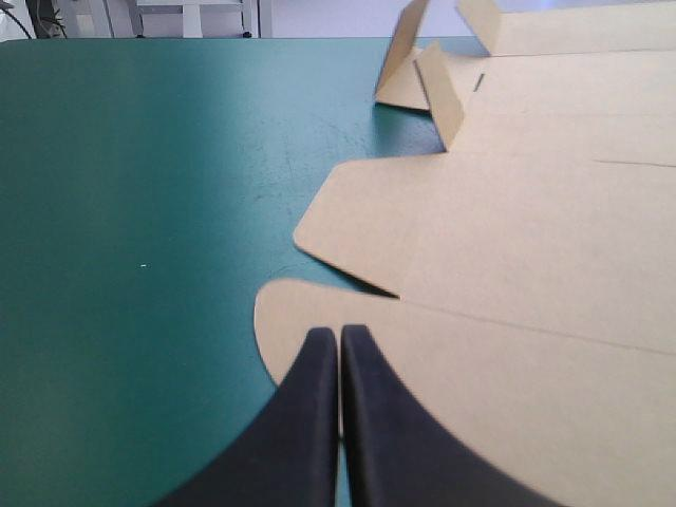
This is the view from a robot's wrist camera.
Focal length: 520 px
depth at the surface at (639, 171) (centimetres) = 40.6
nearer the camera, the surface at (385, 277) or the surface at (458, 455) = surface at (458, 455)
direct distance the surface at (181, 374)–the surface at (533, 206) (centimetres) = 27.9
